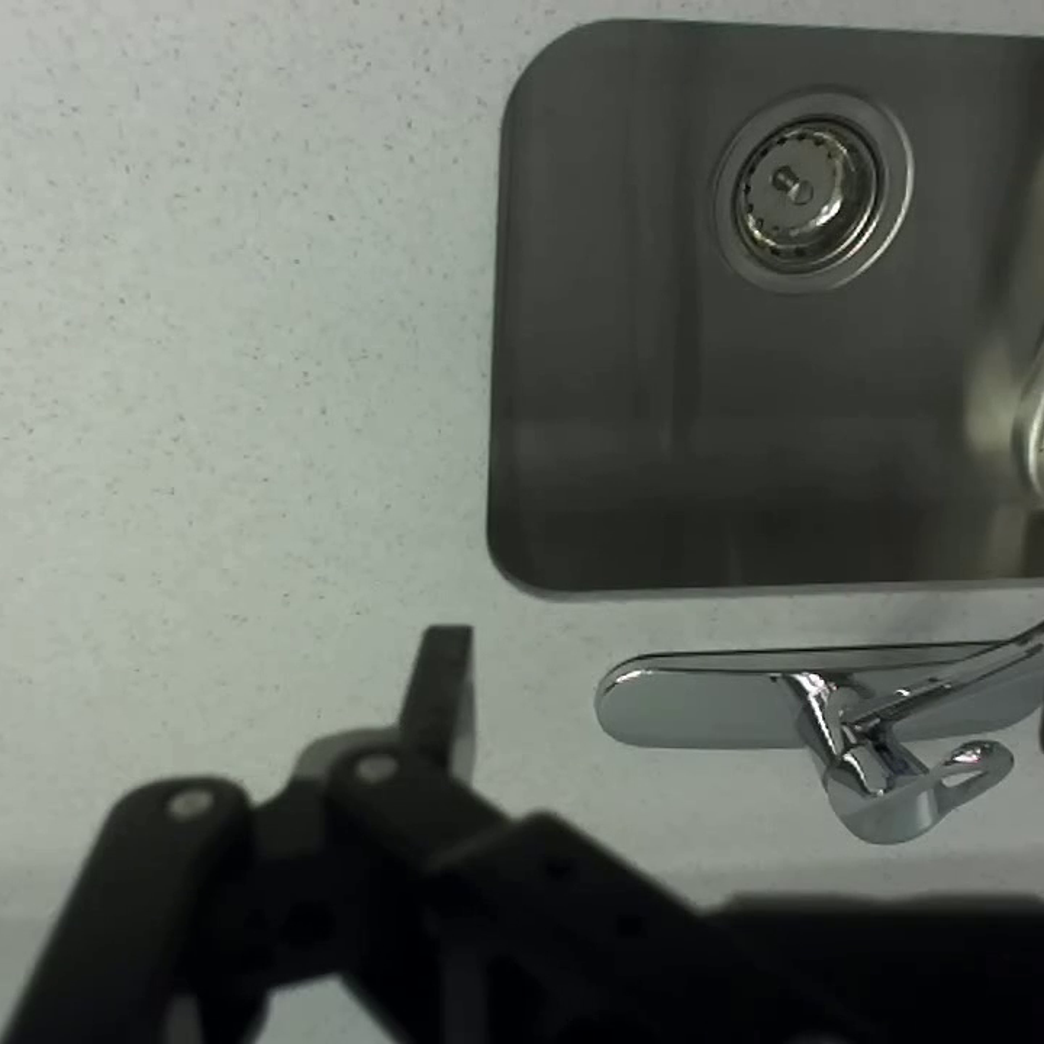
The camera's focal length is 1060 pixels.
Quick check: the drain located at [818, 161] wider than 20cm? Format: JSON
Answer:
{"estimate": false}
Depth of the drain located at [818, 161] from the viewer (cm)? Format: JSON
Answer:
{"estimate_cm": 59.3}
